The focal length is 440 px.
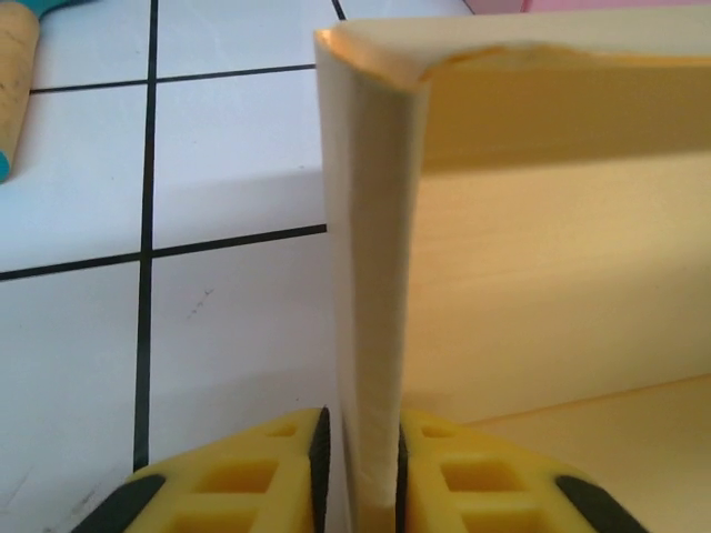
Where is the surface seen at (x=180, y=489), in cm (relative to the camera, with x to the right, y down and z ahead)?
(-2.4, 3.1, 6.1)

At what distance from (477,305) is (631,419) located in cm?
6.2

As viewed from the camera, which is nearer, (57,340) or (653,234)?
(653,234)

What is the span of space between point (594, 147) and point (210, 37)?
20.6 centimetres

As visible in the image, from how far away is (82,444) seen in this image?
0.116 m

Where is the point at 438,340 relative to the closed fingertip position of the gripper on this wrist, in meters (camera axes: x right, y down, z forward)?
(0.019, -0.017, 0.014)

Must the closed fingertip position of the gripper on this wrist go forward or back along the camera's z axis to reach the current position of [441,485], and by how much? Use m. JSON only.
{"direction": "back", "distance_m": 0.032}

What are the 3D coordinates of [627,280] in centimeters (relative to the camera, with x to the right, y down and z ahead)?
(6.8, 0.3, 10.8)

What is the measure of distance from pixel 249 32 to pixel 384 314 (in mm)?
225

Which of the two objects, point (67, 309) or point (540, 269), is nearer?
point (540, 269)

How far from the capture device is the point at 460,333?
108mm

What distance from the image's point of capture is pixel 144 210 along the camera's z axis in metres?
0.161

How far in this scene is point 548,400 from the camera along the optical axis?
0.416ft

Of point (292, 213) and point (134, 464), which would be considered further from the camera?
point (292, 213)

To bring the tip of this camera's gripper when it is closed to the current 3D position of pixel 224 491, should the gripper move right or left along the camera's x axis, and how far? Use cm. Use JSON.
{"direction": "left", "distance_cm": 2.2}

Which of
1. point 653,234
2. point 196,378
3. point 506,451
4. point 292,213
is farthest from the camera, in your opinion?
point 292,213

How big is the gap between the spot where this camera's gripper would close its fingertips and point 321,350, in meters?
0.043

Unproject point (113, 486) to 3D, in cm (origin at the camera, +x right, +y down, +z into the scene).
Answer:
(-6.1, 5.6, 11.1)

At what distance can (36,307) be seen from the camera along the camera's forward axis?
13.7 centimetres

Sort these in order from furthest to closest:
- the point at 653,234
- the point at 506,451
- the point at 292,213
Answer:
the point at 292,213 > the point at 653,234 > the point at 506,451

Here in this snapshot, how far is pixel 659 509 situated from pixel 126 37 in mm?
285

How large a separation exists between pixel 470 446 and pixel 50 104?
21.7 cm

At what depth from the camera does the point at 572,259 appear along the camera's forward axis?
4.06 inches

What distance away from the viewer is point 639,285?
10.9cm

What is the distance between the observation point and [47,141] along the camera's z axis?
0.582 feet

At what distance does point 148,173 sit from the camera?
17.1cm
